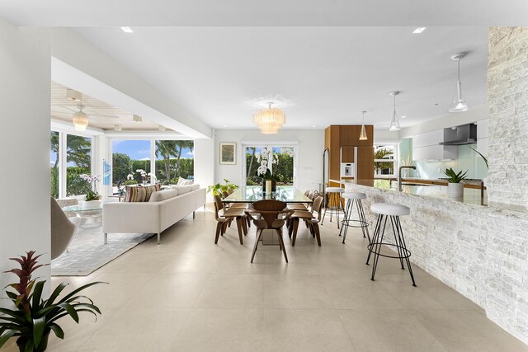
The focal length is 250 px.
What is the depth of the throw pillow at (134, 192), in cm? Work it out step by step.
Opposite edges: (124, 194), (146, 193)
True span: about 35.5 cm
Span in pixels = sqrt((146 - 124)^2 + (194 - 193)^2) = 22 px
Distance from the camera = focal length * true span / span in pixels = 250 * 35.5 / 22 = 403.4 cm
